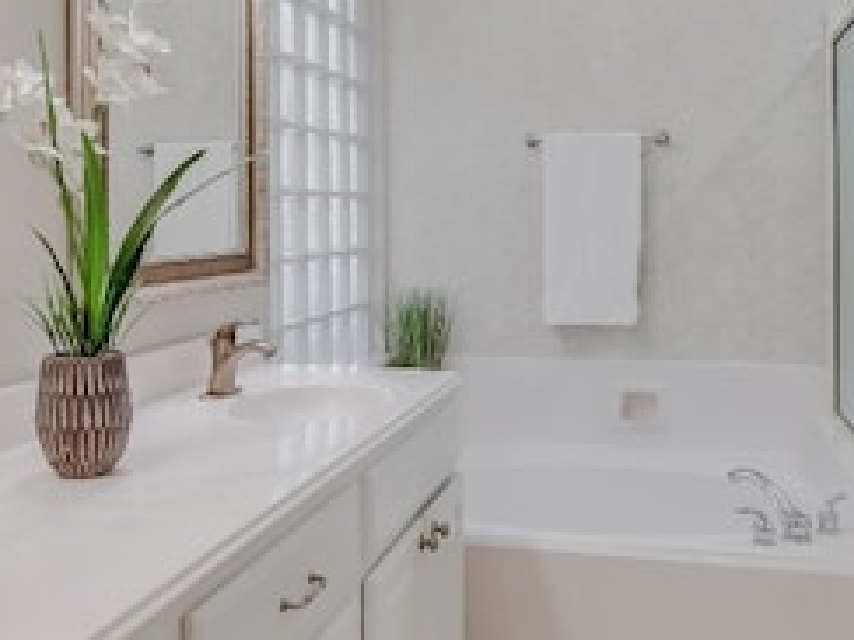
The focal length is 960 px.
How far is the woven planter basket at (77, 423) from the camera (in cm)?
120.9
